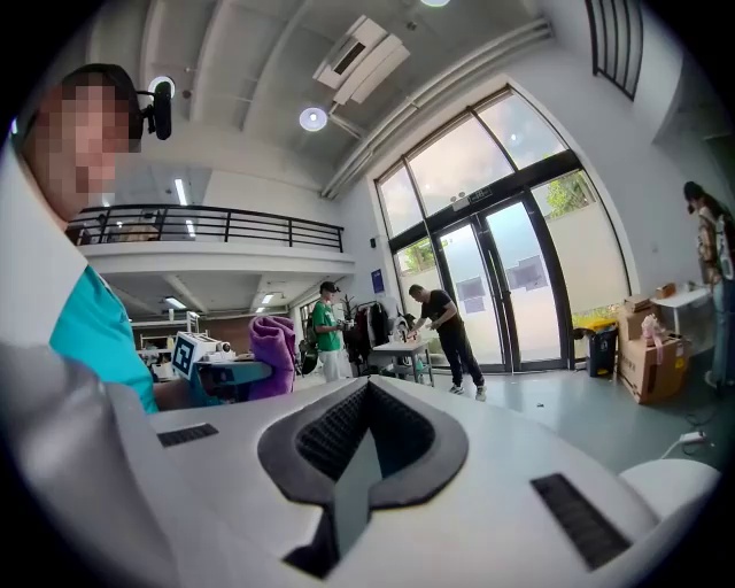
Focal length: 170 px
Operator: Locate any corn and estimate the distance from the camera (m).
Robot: The camera can't see the corn from here.
Operator: Could you tell me how far apart point (291,287) and the cloth at (272,351) really are?
Robot: 5.03 metres.
